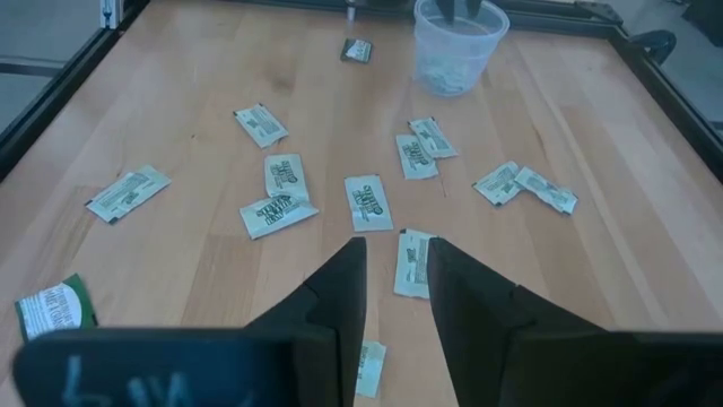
<question>how far away is the surface at (x=462, y=44) from the camera in this shot
[A] 402 millimetres [B] 232 millimetres</question>
<answer>[A]</answer>
<question>What's the z-distance of the surface at (x=595, y=268) from the camera?
[A] 1236 millimetres [B] 626 millimetres [C] 160 millimetres [D] 317 millimetres</question>
<answer>[D]</answer>
<question>Please tell me the depth of the surface at (x=189, y=204) as seen from the camera.
[A] 321 millimetres [B] 146 millimetres [C] 706 millimetres [D] 66 millimetres</question>
<answer>[A]</answer>
<question>Checking: how far is the surface at (x=129, y=355) from my camera right now?
[A] 69 millimetres [B] 135 millimetres [C] 265 millimetres [D] 35 millimetres</question>
<answer>[D]</answer>
<question>Check whether the surface at (x=577, y=187) lies at a greater depth than the surface at (x=130, y=218).
[A] Yes [B] No</question>
<answer>[A]</answer>
<question>What depth would a depth sensor at the camera report for the surface at (x=95, y=83)?
[A] 412 millimetres [B] 898 millimetres [C] 608 millimetres</question>
<answer>[A]</answer>
<question>Next, the distance between the surface at (x=95, y=83) and the surface at (x=189, y=204).
[A] 141 millimetres [B] 547 millimetres [C] 221 millimetres [D] 348 millimetres</question>
<answer>[C]</answer>
